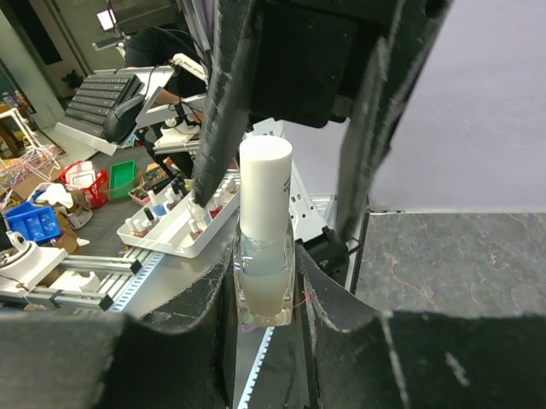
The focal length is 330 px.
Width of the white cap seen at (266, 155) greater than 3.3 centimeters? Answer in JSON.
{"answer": false}
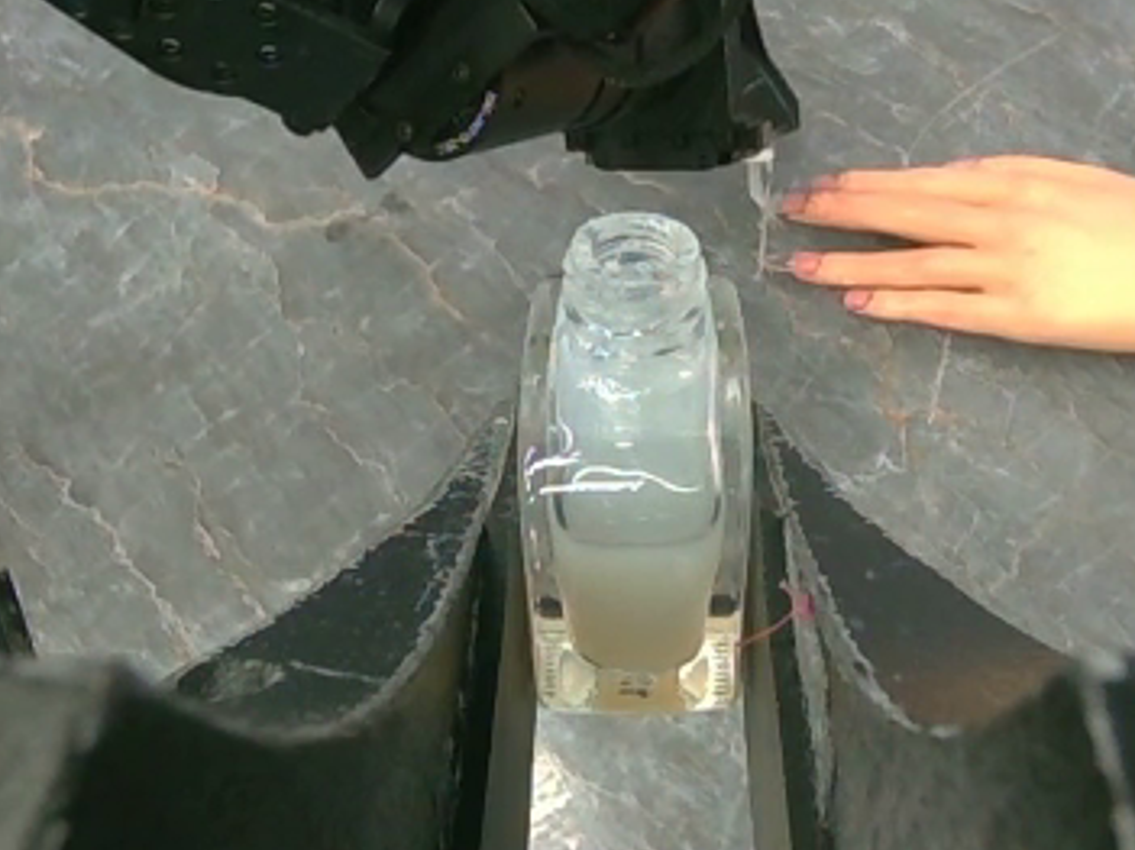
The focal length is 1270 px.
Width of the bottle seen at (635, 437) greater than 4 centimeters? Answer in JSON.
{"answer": false}
